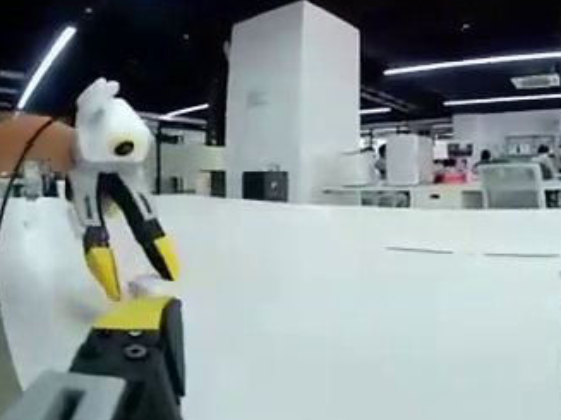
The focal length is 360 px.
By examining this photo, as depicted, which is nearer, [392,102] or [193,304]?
[193,304]

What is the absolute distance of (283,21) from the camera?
333.1cm

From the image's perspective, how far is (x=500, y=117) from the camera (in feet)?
15.294

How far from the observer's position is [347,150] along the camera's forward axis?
148.71 inches

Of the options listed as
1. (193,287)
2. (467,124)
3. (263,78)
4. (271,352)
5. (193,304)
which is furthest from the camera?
(467,124)

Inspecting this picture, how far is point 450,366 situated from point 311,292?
213mm

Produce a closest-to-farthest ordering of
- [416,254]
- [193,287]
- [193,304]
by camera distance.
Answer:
[193,304] < [193,287] < [416,254]

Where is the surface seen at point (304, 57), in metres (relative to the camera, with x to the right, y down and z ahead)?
(0.190, -1.445, 3.240)

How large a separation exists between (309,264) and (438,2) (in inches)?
148.75

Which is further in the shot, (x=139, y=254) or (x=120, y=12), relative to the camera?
(x=120, y=12)

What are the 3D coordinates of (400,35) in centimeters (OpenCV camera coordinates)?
(145.7, -221.2, 401.0)

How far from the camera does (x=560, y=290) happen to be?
0.987 ft

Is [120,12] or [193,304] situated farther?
[120,12]

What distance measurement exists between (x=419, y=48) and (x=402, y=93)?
80.1 centimetres

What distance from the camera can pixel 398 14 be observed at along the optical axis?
3507mm

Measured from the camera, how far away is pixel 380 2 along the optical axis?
10.855 feet

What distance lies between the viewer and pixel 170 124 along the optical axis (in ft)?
21.103

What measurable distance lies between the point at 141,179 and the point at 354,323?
0.863ft

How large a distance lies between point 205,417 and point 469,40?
495.5 cm

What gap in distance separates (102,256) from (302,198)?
3.054 meters

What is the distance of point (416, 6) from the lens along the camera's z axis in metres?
3.259

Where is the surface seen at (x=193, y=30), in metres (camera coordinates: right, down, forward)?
(-1.207, -2.158, 4.067)

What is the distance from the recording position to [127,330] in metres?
0.101
